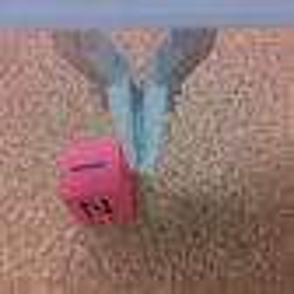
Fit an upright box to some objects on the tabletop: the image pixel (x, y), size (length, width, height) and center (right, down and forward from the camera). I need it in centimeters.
1. pink cube: [96, 180], [3.5, 3.5, 3.6], [-2.7, 2.2, 21.8] cm

